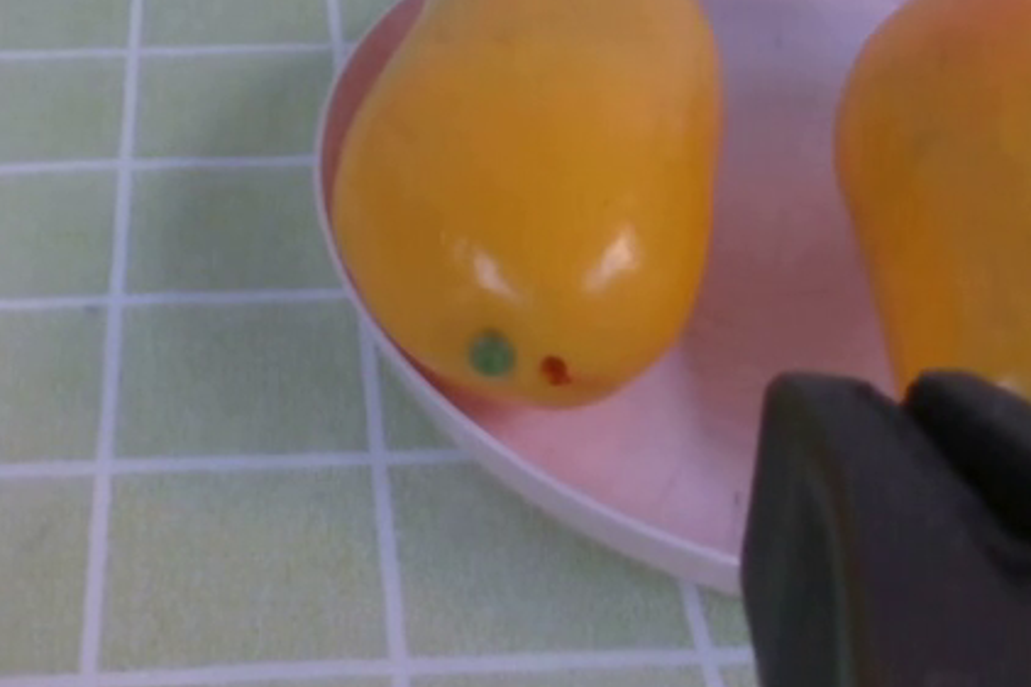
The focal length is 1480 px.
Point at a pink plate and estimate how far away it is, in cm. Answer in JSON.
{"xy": [646, 470], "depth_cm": 25.5}
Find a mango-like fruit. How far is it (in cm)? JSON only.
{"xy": [521, 213], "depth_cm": 22.5}
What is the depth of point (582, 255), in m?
0.22
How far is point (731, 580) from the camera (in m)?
0.22
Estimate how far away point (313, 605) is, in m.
0.24
